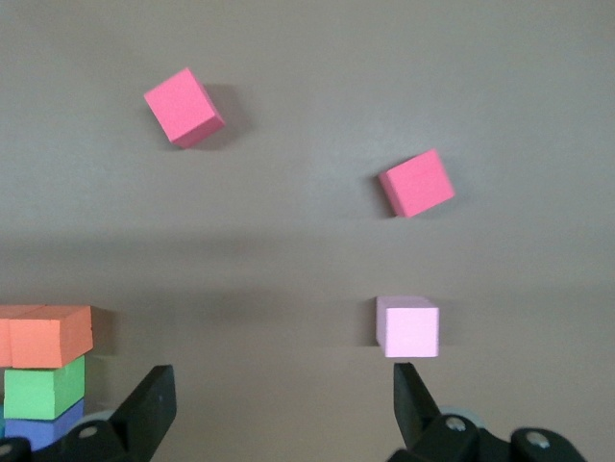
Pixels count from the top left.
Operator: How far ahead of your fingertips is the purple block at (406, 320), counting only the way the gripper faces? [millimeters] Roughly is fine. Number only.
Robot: 259
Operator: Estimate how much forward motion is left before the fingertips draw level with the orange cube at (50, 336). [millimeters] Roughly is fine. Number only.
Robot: 262
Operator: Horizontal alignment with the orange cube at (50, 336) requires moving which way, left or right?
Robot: left
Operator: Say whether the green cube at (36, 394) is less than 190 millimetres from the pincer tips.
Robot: Nope
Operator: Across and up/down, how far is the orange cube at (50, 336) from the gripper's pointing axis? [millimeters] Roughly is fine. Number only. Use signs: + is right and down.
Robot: (-291, 93)
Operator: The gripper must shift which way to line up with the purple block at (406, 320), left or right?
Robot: right
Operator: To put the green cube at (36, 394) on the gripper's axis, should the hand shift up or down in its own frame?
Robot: down
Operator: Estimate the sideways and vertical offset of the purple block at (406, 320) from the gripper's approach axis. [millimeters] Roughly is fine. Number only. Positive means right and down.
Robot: (126, 72)
